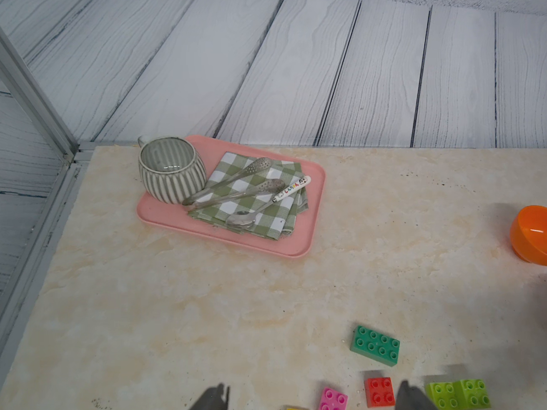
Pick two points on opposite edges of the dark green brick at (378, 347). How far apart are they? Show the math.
Real size: about 6.4 cm
Edge pixels: (353, 337), (398, 355)
Size in the image = sqrt((398 - 353)^2 + (355 - 337)^2) = 48 px
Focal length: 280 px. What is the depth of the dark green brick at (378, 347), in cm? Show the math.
Distance from the camera = focal length * real size / size in the image = 280 * 6.4 / 48 = 37.3 cm
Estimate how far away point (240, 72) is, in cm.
48.5
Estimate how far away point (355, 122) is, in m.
0.582
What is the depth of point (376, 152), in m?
0.616
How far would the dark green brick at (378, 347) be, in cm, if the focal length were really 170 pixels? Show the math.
Distance from the camera = focal length * real size / size in the image = 170 * 6.4 / 48 = 22.7 cm
